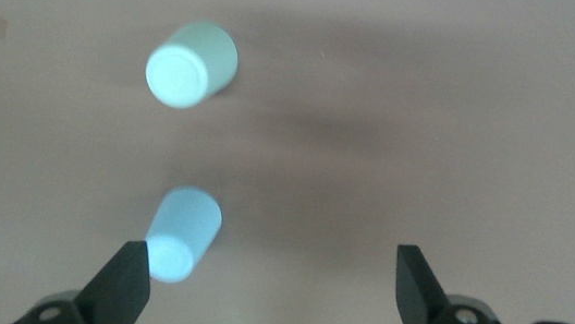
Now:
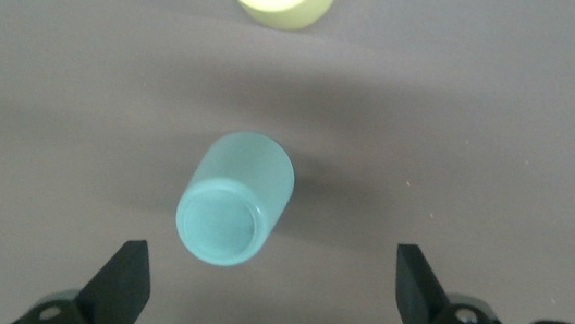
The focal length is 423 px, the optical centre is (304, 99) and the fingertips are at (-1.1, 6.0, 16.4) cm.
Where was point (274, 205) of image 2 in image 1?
[221, 70]
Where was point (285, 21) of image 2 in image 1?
out of view
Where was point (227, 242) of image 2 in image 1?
[181, 88]
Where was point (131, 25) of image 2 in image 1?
out of view
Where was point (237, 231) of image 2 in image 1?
[189, 81]
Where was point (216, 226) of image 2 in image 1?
[172, 77]
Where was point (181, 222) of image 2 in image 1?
[149, 75]
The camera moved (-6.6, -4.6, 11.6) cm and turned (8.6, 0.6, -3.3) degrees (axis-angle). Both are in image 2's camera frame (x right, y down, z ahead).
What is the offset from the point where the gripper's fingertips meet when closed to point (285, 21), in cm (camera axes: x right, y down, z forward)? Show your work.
In image 1: out of view, so can't triangulate
Estimated depth: about 27.2 cm
Right of the camera = (x - centre x) * depth / focal length = (285 - 304) * 27.2 / 423 = -1.2 cm
Down from the camera = (y - centre y) * depth / focal length = (21 - 99) * 27.2 / 423 = -5.0 cm
From the fingertips = (right, down, depth) - fingertips = (-1.2, -5.0, 27.2) - (-1.1, 6.0, 16.4) = (-0.1, -11.0, 10.8) cm
Is that point where the fingertips would close? no
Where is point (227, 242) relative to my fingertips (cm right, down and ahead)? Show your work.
In image 1: (181, 88)
Lens distortion: small
With the camera's turn undone = (181, 88) rotated by (-8.6, -0.6, 3.3) degrees = (174, 144)
Parallax in y = 144 - 242 = -98 px
Pixels from centre = 144 - 99 = 45 px
Depth = (focal length * move down - pixels from centre * move ahead) / parallax = (423 * (-4.6) - 45 * 11.6) / (-98) = (-1945.8 - 522) / (-98) = -2467.8 / (-98) = 25.2 cm
Right of the camera = (x - centre x) * depth / focal length = (227 - 304) * 25.2 / 423 = -4.6 cm
Down from the camera = (y - centre y) * depth / focal length = (242 - 99) * 25.2 / 423 = 8.5 cm
From the fingertips = (right, down, depth) - fingertips = (-4.6, 8.5, 25.2) - (-1.1, 6.0, 16.4) = (-3.5, 2.5, 8.8) cm
Is that point where the fingertips would close? no
